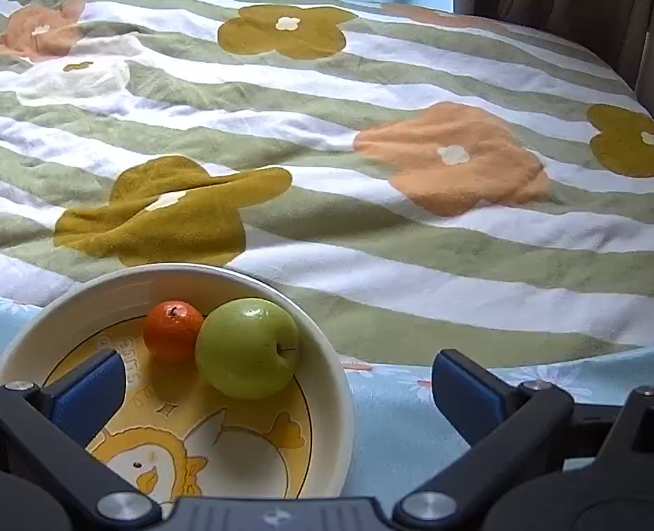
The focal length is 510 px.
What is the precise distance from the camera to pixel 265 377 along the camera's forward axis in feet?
0.85

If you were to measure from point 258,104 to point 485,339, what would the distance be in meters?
0.51

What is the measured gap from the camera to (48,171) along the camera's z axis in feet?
2.26

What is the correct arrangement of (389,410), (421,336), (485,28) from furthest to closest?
(485,28), (421,336), (389,410)

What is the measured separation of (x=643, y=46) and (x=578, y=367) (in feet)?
3.81

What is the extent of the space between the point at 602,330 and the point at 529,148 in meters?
0.34

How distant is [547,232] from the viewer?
0.64 m

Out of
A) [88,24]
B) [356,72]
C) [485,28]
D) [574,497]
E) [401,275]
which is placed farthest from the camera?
[485,28]

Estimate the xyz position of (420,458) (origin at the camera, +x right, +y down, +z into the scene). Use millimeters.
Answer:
(53, 107, 272)

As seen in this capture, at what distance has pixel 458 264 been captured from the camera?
0.60 meters

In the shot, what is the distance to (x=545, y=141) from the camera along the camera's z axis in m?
0.78

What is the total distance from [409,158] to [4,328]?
1.880 feet

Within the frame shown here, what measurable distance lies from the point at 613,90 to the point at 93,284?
3.515 feet

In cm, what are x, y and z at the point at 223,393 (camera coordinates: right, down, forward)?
(-5.4, 6.9, 26.8)

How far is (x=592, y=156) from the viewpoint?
76.7cm

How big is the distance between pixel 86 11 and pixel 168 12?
0.21 m

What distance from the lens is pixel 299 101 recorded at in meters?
0.81

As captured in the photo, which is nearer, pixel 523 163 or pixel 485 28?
pixel 523 163

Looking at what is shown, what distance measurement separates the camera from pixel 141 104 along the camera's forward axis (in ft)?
2.65

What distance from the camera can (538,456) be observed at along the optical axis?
0.08m

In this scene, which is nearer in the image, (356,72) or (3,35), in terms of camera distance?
(356,72)

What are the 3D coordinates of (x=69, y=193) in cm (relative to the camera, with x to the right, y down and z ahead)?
(-36.0, -9.9, 66.2)
